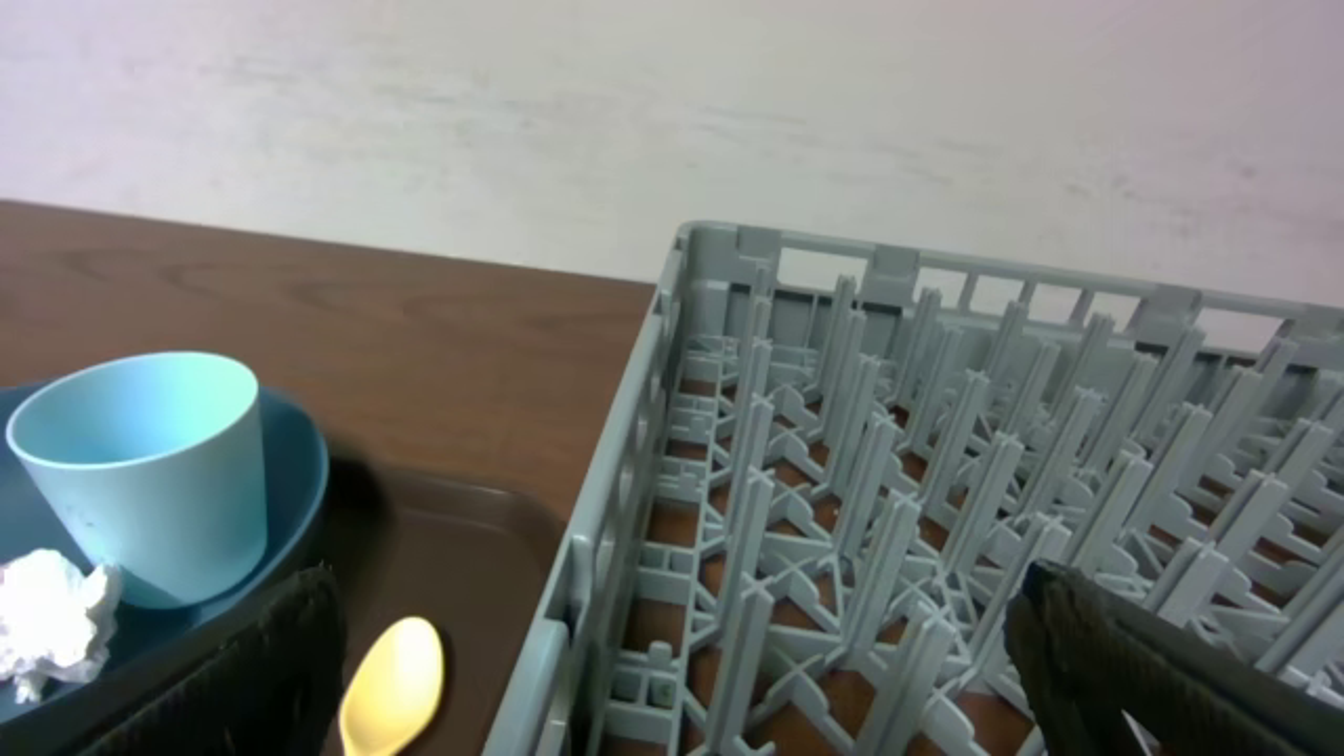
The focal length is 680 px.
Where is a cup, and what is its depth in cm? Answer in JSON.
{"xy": [133, 439], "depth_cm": 27.4}
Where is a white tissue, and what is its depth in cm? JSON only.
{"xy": [57, 626], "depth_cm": 22.0}
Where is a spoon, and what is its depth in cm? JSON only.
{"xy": [389, 702], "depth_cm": 24.2}
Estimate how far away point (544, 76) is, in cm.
53.5
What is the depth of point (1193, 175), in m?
0.518
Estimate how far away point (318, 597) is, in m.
0.090
